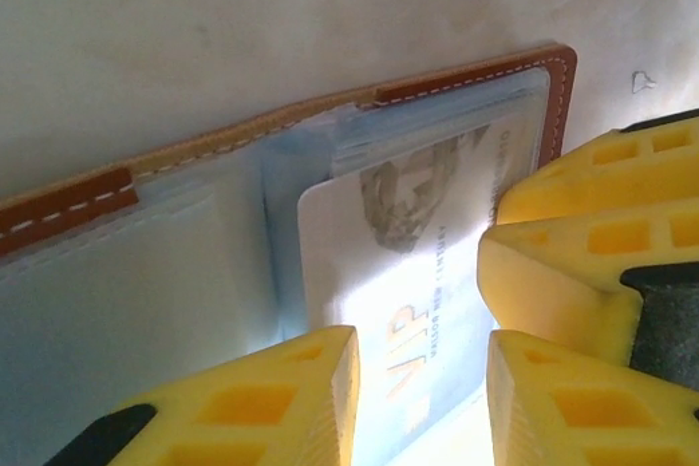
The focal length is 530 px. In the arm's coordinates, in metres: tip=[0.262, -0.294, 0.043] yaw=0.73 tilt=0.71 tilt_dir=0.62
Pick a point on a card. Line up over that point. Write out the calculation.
Card: pixel (382, 264)
Where the gripper would land: (380, 311)
Error right in the picture ≈ 0.002 m
Error up in the picture ≈ 0.011 m
Picture right, in the arm's axes = (cos(yaw), sin(yaw)) = (cos(0.73), sin(0.73)) = (0.745, 0.667)
Picture up, in the arm's axes = (-sin(yaw), cos(yaw)) = (-0.667, 0.745)
Move = error right × picture right + error up × picture up = 0.002 × (0.745, 0.667) + 0.011 × (-0.667, 0.745) = (-0.006, 0.010) m
Goal = tip + move = (0.262, -0.294) + (-0.006, 0.010) = (0.256, -0.284) m
Distance to move = √((-0.006)² + 0.010²) = 0.012 m
Lined up before moving (within 0.02 m)? 0.012 < 0.02, so yes
